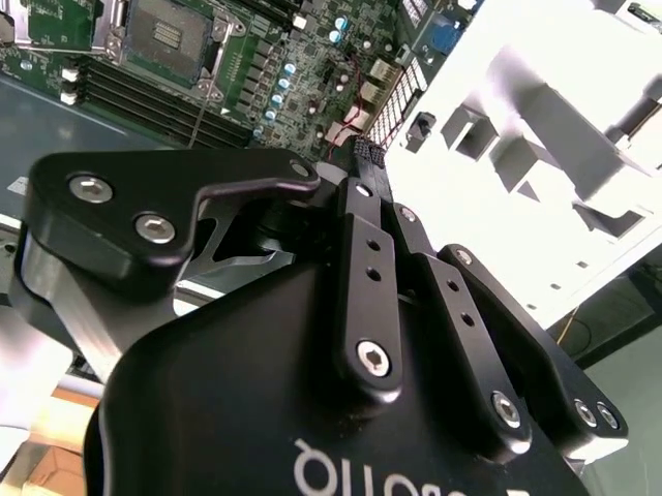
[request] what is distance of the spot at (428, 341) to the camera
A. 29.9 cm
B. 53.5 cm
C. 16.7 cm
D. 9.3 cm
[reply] D
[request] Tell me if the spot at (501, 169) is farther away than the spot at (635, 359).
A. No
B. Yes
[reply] A
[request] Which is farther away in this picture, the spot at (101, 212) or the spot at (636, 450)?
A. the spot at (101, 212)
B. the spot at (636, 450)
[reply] B
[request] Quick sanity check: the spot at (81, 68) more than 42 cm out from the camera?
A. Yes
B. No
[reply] B
